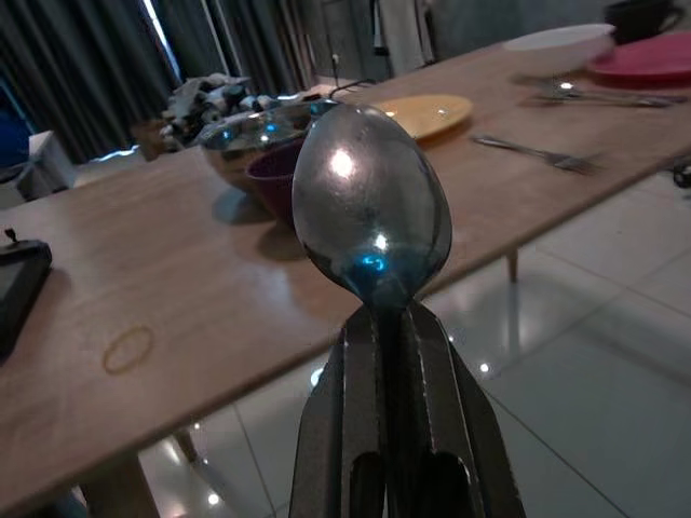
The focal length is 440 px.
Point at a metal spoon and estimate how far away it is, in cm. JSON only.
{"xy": [370, 209], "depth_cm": 11.3}
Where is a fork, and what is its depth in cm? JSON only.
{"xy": [579, 164], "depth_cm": 40.0}
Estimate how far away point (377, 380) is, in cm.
7.4
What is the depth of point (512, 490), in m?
0.063
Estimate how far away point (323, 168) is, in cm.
12.5
